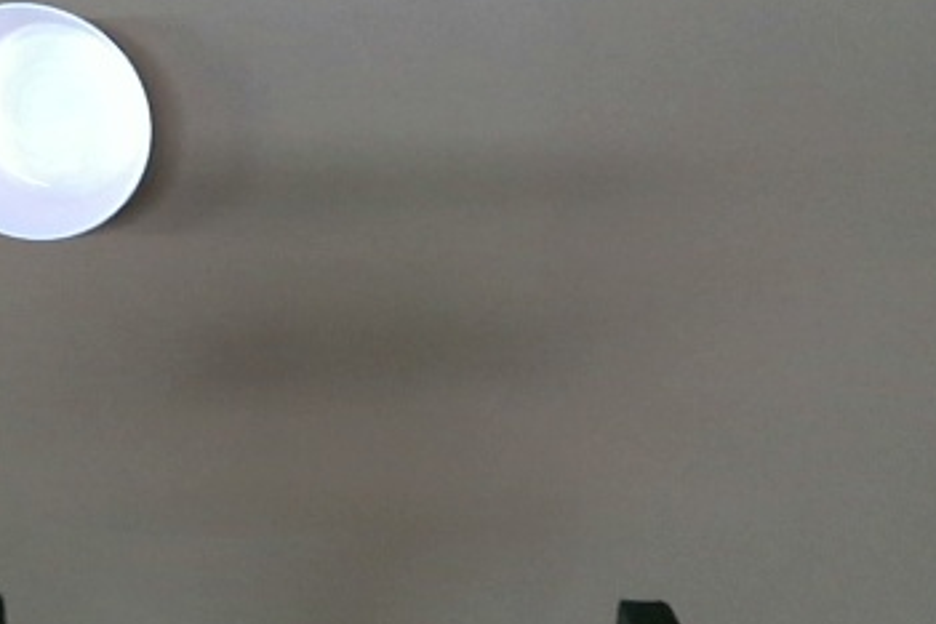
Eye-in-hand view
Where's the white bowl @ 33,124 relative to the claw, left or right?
Easy: left.
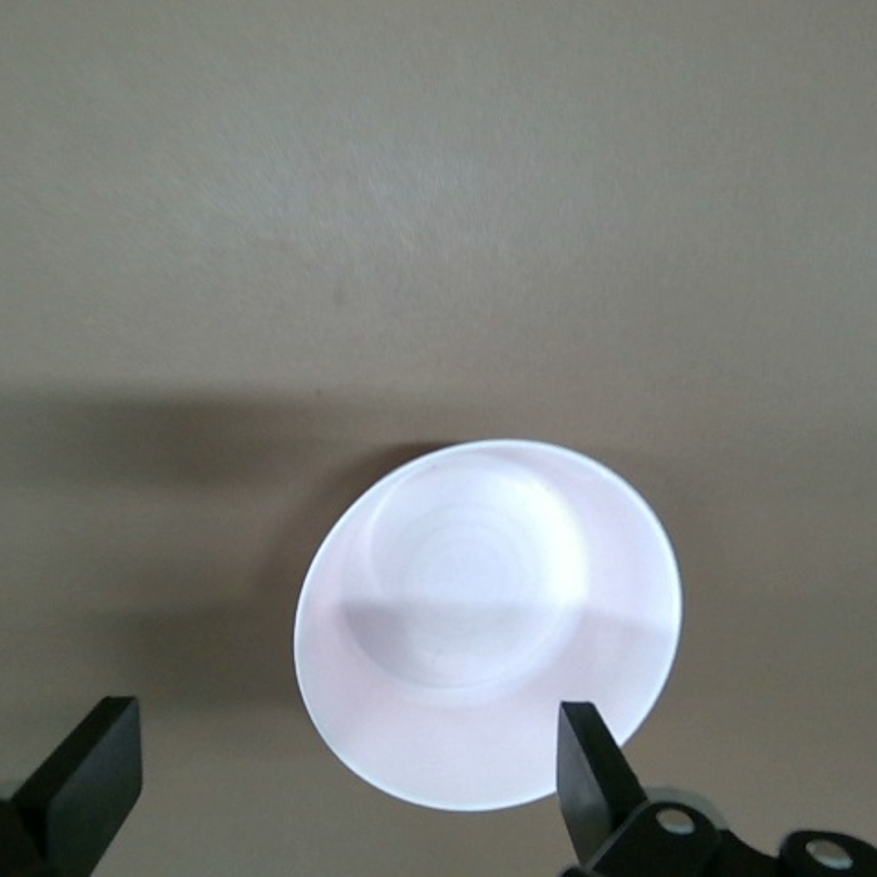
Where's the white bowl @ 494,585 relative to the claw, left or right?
Easy: right.
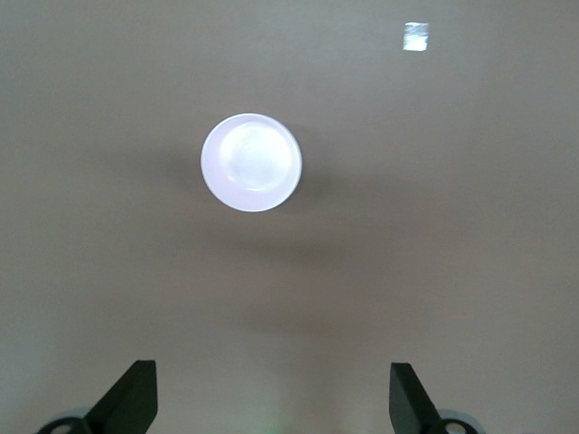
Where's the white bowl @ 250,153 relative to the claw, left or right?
Easy: left.
